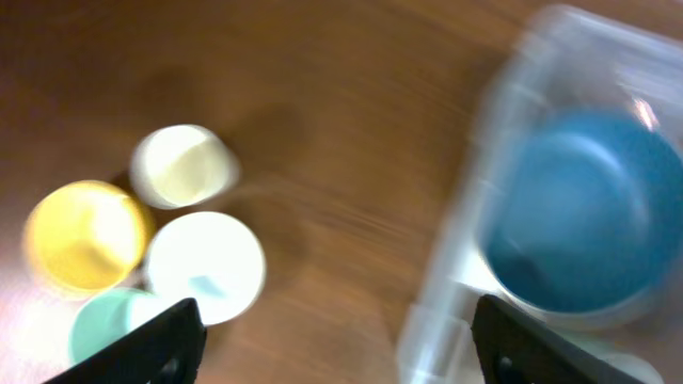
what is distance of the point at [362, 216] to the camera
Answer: about 41.2 cm
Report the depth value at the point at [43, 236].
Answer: about 37.0 cm
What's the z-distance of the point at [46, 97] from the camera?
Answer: about 41.5 cm
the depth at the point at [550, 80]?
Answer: about 36.4 cm
